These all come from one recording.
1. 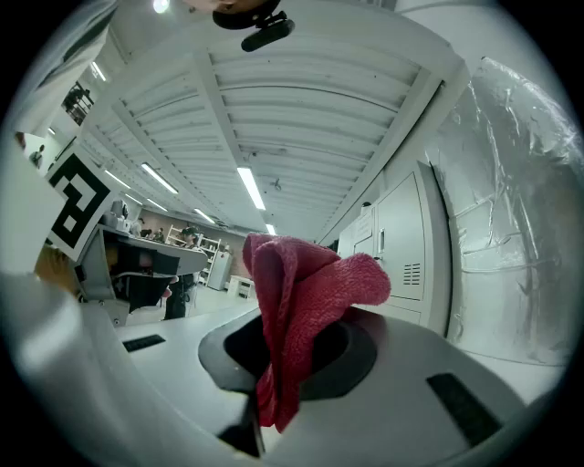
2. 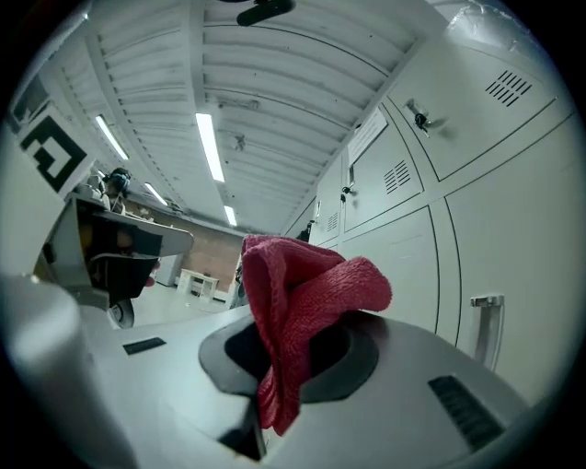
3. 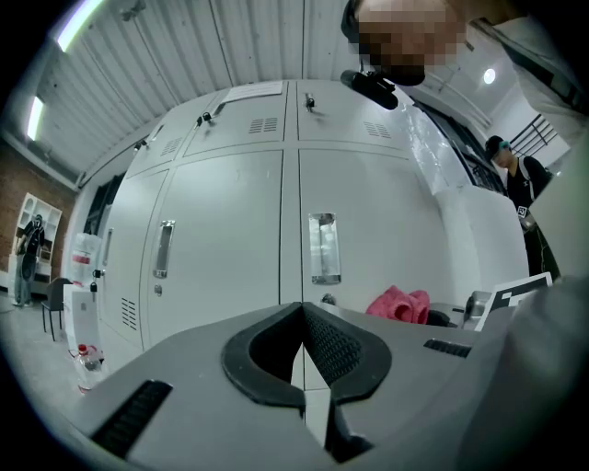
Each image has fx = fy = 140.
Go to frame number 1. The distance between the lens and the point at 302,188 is 8 ft.
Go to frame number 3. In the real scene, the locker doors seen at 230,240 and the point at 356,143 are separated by 1 ft, point to point.
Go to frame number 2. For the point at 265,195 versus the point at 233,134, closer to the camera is the point at 233,134.
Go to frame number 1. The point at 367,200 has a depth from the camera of 6 ft.
